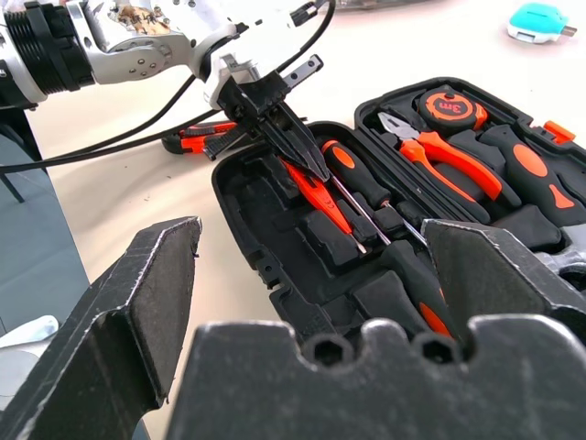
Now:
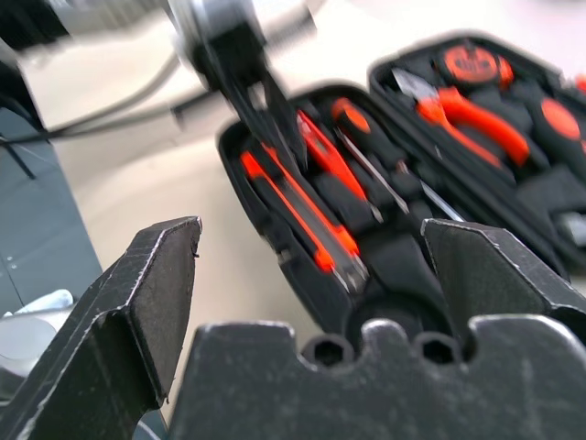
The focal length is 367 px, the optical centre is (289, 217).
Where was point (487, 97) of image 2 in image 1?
[464, 139]
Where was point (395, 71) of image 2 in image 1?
[380, 114]
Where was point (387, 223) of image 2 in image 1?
[372, 258]
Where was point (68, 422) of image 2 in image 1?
on the gripper
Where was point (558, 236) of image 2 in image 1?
hidden
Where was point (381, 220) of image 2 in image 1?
[366, 256]
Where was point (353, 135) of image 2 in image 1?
[340, 172]
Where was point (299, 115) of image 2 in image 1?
hidden
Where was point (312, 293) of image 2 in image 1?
[300, 326]
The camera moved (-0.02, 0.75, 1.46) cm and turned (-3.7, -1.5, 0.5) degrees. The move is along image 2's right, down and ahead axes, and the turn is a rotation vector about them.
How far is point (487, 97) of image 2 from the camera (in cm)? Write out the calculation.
In image 1: (464, 139)
Lens distortion: small
Without the rotation = (464, 139) rotated by (3.7, 1.5, -0.5) degrees = (478, 111)
Parallax in y = 111 − 97 = 14 px
Pixels from centre = 111 − 217 = -106 px
Depth = (focal length × move down − pixels from centre × move ahead) ÷ parallax = (367 × 0.75 − (-106) × 1.46) ÷ 14 = (275.25 − (-154.76)) ÷ 14 = 430.01 ÷ 14 = 30.7 cm
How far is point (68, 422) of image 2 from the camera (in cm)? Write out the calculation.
In image 1: it moves with the camera, so can't triangulate
Depth by eye ≈ 5.2 cm
